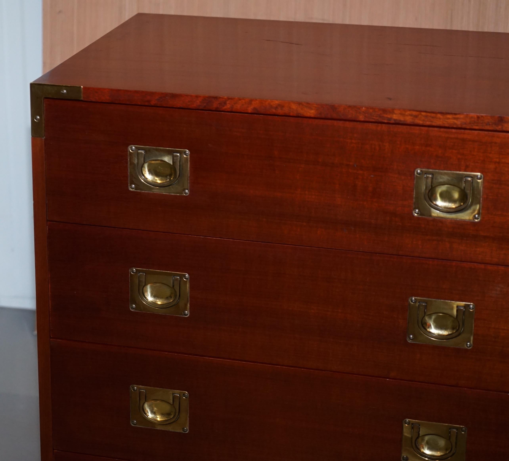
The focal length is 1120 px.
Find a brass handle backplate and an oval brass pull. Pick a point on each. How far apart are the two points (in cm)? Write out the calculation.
Brass handle backplate: pixel (447, 194), depth ≈ 146.5 cm
Oval brass pull: pixel (447, 195), depth ≈ 146.5 cm
Offset across the image ≈ 0.1 cm
Depth offset = 146.5 − 146.5 = 0.0 cm
Straight-line distance = √(offset across the image² + depth offset²) = √(0.1² + 0.0²) = 0.1 cm
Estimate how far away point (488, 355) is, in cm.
152.7
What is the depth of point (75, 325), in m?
1.610
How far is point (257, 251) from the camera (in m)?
1.538
